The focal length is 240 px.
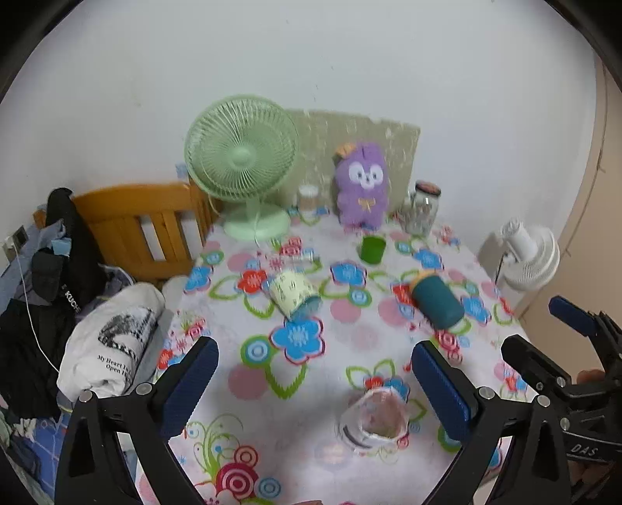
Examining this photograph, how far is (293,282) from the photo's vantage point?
356 millimetres

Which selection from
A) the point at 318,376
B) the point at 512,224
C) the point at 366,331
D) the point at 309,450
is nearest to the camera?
the point at 309,450

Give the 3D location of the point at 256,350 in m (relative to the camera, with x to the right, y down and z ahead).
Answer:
(-0.083, 0.118, 0.335)

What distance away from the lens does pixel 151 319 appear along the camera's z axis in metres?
0.489

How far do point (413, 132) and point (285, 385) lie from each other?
0.680 meters

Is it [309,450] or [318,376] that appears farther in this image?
[318,376]

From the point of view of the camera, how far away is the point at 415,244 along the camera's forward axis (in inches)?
22.89

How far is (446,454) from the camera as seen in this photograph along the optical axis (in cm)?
21.0

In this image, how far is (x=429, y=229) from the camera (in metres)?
0.585

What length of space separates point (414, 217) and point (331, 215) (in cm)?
23.1

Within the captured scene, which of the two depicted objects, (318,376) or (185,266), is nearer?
(318,376)

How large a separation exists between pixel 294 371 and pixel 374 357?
12.2 cm

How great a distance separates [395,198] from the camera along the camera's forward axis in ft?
2.239

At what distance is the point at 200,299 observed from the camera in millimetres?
399

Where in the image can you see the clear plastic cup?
(379, 422)

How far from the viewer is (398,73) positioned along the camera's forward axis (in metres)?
0.433

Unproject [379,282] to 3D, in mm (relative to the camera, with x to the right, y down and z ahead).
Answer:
(131, 24, 460)

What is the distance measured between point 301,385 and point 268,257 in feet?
0.936
